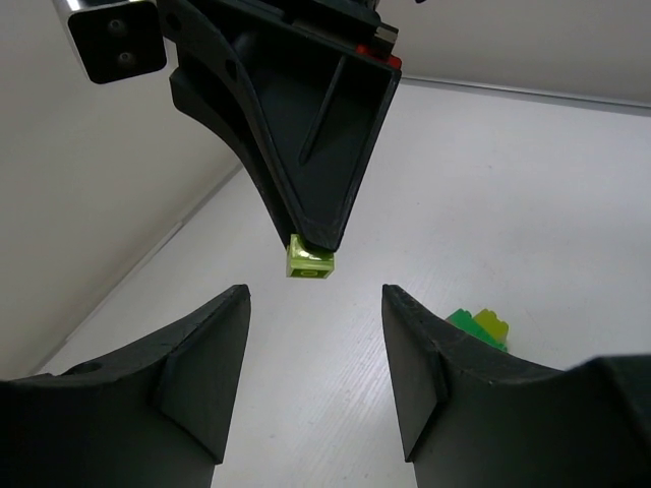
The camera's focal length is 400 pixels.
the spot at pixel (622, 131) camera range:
0.576m
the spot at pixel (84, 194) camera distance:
0.535m
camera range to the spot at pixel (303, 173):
0.147m
